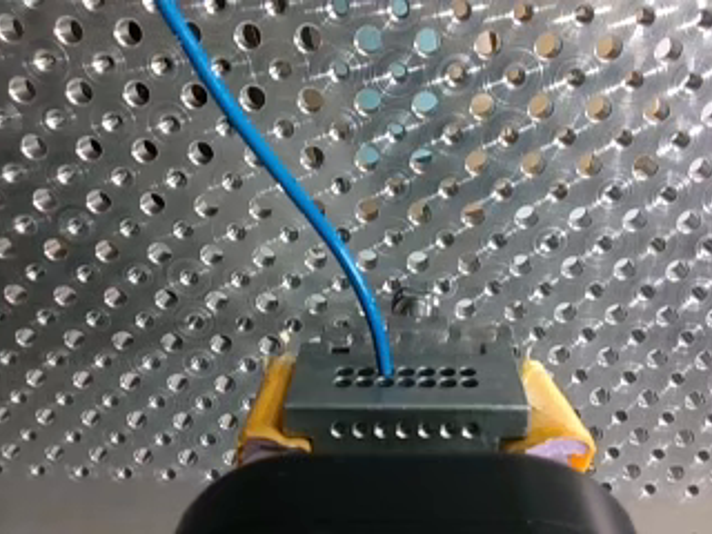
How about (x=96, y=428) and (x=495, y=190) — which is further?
(x=96, y=428)

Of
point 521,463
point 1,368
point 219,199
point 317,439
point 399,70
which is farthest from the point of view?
point 1,368

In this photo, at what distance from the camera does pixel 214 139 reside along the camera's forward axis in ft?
0.81

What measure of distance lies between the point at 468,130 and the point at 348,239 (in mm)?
61

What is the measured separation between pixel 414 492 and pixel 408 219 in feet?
0.60

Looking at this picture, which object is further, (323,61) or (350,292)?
(350,292)

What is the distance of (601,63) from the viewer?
0.23 meters

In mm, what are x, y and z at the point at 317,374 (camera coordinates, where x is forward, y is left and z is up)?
(122, 7, -20)

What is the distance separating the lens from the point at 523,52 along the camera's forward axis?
22.6 centimetres

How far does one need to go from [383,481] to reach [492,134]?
18.1 centimetres

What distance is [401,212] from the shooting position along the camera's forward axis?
25.3cm

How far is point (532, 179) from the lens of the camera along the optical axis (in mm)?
244

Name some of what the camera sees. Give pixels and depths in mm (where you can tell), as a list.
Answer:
- connector (406, 401): 113 mm
- perforated counter (644, 201): 244 mm
- blue cable (363, 301)

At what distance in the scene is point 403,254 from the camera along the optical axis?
0.26m

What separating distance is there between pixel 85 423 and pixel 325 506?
261mm

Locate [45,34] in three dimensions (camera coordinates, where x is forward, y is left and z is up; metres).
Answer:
(0.236, 0.104, 0.078)

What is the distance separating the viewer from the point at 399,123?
239 mm

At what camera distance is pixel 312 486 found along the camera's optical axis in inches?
3.10
